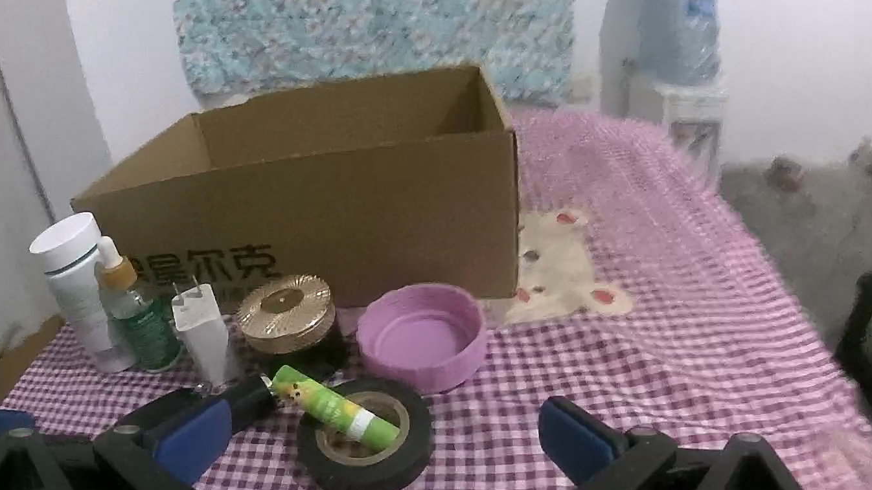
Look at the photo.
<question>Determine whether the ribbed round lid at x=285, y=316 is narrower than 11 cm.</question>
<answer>yes</answer>
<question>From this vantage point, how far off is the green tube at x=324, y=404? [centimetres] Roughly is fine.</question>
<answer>~23 cm</answer>
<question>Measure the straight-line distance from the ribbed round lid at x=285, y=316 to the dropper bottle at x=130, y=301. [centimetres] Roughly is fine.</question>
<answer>~11 cm</answer>
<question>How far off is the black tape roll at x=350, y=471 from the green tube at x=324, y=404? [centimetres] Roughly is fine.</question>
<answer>~4 cm</answer>
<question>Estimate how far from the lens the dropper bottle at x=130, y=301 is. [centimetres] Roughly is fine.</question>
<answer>~30 cm</answer>
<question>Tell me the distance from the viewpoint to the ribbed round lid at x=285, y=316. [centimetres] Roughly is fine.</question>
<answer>~28 cm</answer>
